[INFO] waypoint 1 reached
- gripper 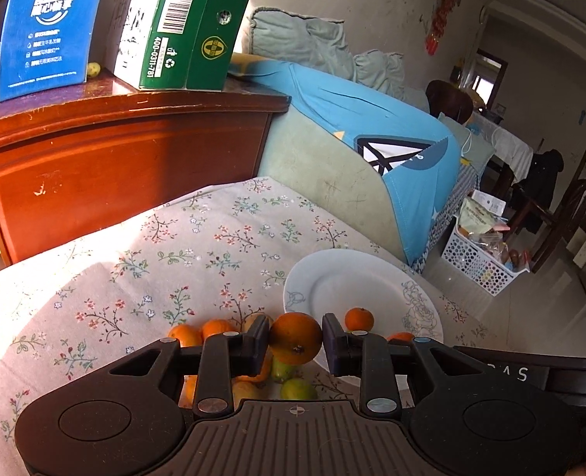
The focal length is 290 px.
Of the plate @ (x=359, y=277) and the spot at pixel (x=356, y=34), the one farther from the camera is the spot at pixel (x=356, y=34).
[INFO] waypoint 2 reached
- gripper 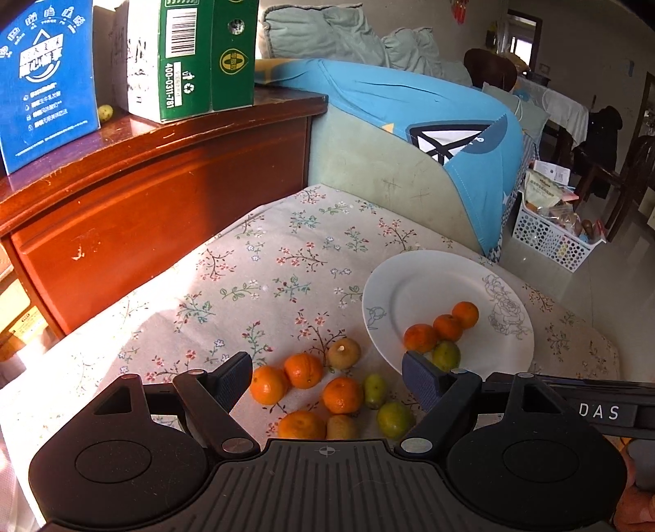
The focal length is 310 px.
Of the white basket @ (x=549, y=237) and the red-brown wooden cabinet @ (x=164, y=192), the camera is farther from the white basket.
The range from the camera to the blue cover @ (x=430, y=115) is 34.5 cm.
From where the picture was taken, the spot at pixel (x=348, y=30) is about 69.1 cm away.
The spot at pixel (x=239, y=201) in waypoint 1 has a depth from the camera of 44.3 cm.
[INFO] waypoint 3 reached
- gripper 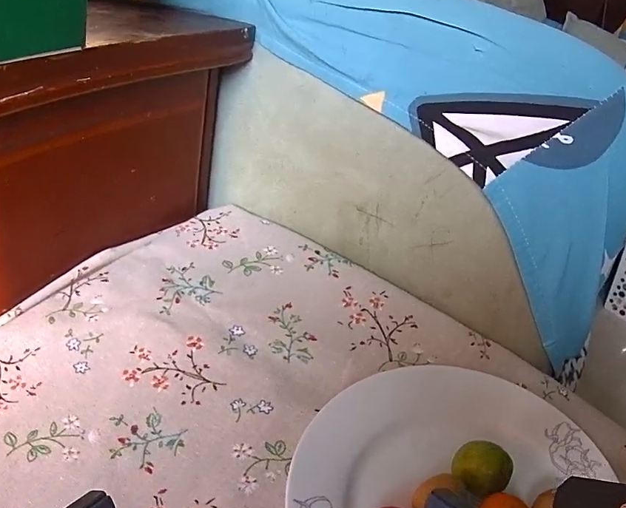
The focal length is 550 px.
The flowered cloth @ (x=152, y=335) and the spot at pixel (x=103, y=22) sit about 23.6 cm from each other.
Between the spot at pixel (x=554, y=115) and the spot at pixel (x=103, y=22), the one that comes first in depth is the spot at pixel (x=554, y=115).
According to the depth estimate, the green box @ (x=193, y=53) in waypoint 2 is 21.5 cm from the camera.
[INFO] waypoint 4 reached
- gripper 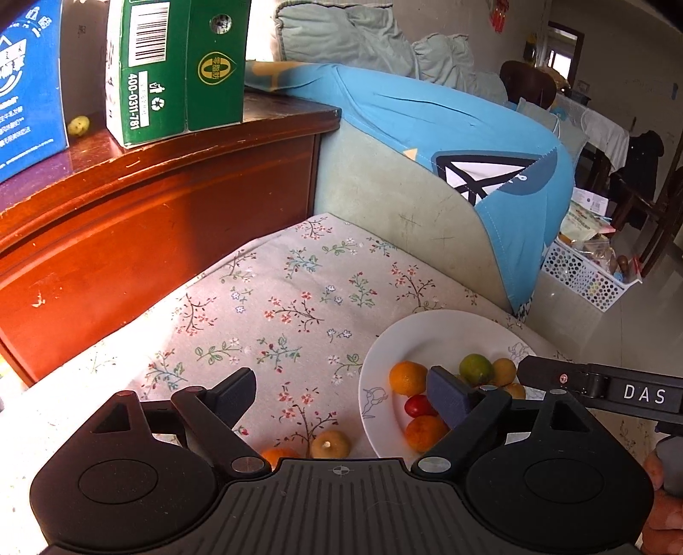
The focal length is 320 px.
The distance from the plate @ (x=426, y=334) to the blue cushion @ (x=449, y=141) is 20.7 cm.
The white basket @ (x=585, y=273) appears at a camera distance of 93.6 cm.
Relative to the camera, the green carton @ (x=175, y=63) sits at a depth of 17.5 cm.
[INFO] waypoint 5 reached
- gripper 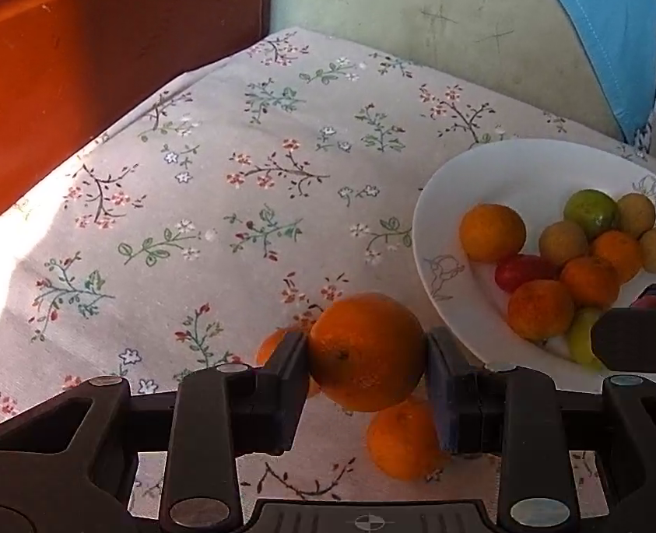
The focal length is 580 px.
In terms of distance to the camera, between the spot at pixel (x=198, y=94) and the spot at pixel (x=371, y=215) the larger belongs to the spot at pixel (x=198, y=94).
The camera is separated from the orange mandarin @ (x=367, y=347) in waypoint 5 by 13.7 cm.
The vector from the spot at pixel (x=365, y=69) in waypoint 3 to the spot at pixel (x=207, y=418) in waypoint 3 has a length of 25.0 cm.
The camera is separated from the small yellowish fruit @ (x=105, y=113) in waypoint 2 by 28.3 cm.
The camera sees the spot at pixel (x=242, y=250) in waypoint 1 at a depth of 36.5 cm.
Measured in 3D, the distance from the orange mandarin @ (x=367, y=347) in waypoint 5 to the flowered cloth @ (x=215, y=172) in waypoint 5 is 23.3 cm.
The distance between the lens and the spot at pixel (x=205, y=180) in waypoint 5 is 33.9 cm.
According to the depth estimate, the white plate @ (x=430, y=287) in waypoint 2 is 34.8 cm from the camera.
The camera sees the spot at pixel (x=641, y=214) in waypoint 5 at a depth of 30.0 cm.
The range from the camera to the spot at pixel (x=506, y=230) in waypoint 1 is 125.8 cm.
